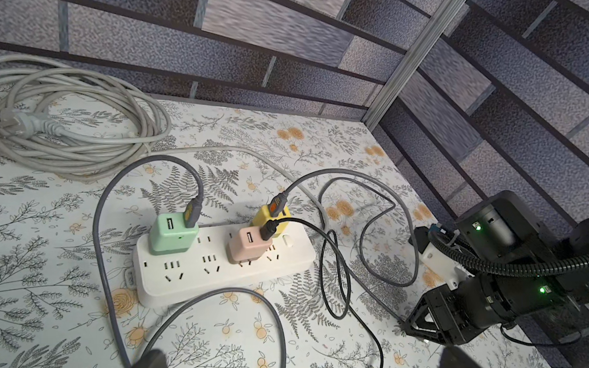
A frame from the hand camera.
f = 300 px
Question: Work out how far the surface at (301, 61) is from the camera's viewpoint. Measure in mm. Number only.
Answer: 688

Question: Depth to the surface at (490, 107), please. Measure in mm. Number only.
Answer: 694

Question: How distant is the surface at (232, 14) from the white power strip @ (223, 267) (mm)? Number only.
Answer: 424

